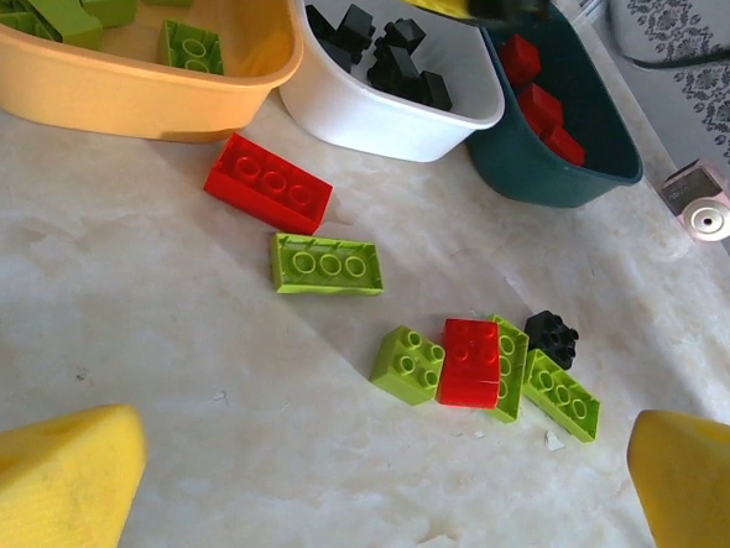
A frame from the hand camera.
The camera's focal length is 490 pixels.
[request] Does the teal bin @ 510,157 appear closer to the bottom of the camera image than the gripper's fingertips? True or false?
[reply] False.
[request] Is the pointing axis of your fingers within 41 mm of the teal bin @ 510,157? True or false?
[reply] False.
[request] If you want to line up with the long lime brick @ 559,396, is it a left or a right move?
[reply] Right, judging by the image.
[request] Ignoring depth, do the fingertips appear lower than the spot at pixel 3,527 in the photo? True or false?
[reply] False.
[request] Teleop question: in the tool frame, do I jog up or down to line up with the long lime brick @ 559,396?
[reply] It's down.
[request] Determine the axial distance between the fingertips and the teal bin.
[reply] Still 305 mm.
